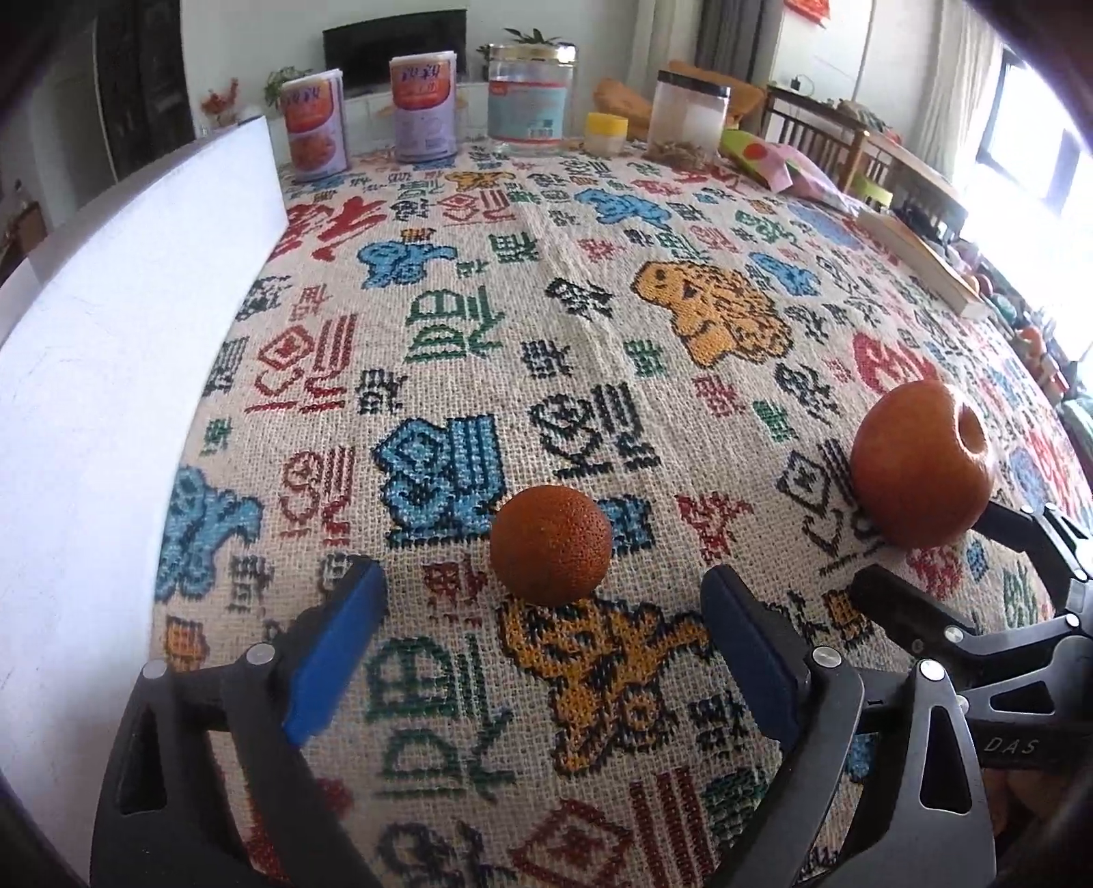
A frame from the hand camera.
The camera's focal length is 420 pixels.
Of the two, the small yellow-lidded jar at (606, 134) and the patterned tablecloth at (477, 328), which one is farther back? the small yellow-lidded jar
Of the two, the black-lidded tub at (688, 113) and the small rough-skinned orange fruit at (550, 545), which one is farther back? the black-lidded tub
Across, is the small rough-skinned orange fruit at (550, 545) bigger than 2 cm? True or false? true
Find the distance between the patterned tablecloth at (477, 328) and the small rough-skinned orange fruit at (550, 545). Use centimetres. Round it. 12 cm
